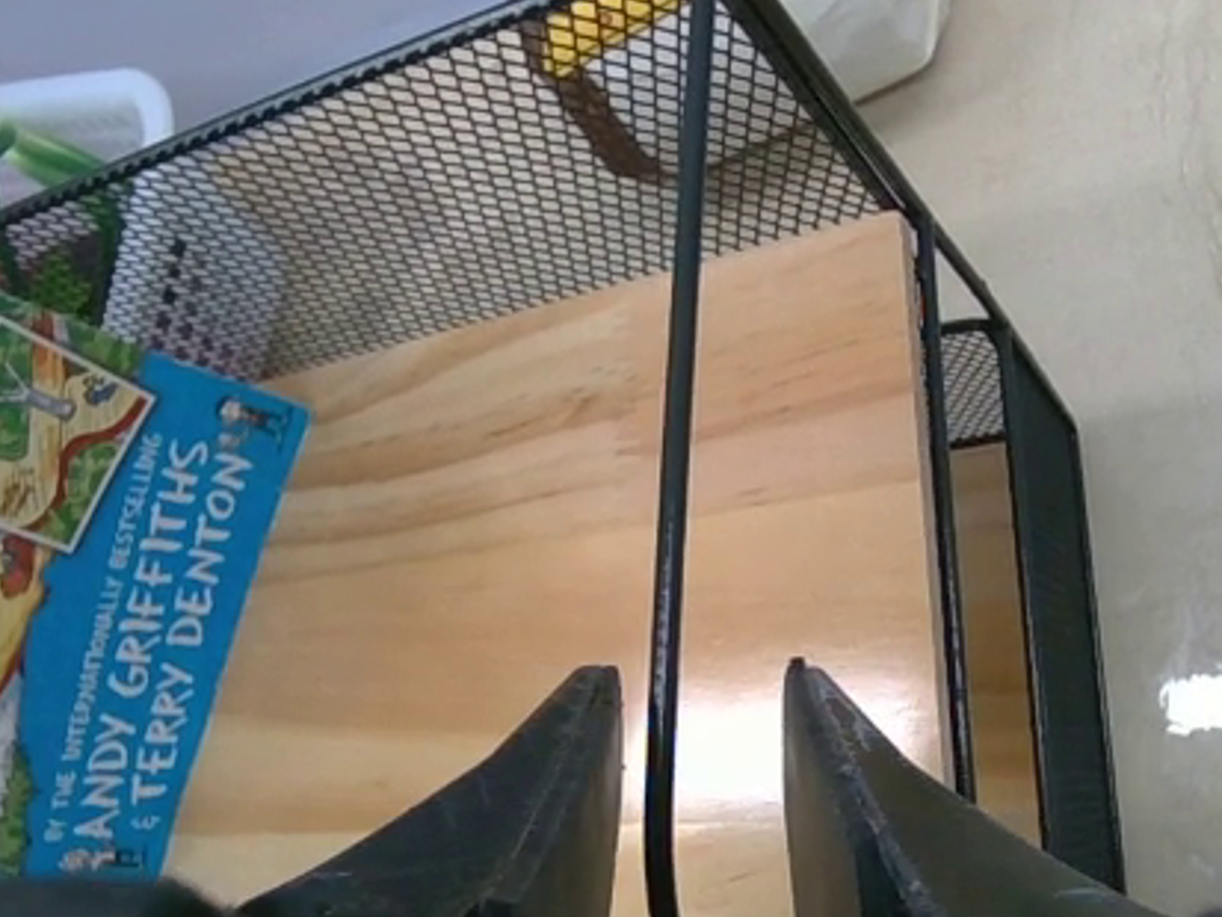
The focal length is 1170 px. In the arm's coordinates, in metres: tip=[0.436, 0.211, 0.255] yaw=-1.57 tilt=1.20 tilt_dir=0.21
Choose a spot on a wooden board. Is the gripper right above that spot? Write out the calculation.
Wooden board: at (457, 560)
Where the gripper would land: (696, 690)
Error right in the picture: about -0.097 m
Error up in the picture: about 0.045 m
Picture right, in the arm's axes = (cos(yaw), sin(yaw)) = (cos(-1.57), sin(-1.57)) = (0.001, -1.000)
Picture up, in the arm's axes = (-sin(yaw), cos(yaw)) = (1.000, 0.001)
Move = error right * picture right + error up * picture up = -0.097 * (0.001, -1.000) + 0.045 * (1.000, 0.001) = (0.045, 0.097) m
New position = tip + move = (0.436, 0.211) + (0.045, 0.097) = (0.481, 0.308) m
Length of the move = sqrt(0.045^2 + 0.097^2) = 0.107 m
Lined up (within 0.02 m)? 0.107 >= 0.02, so no
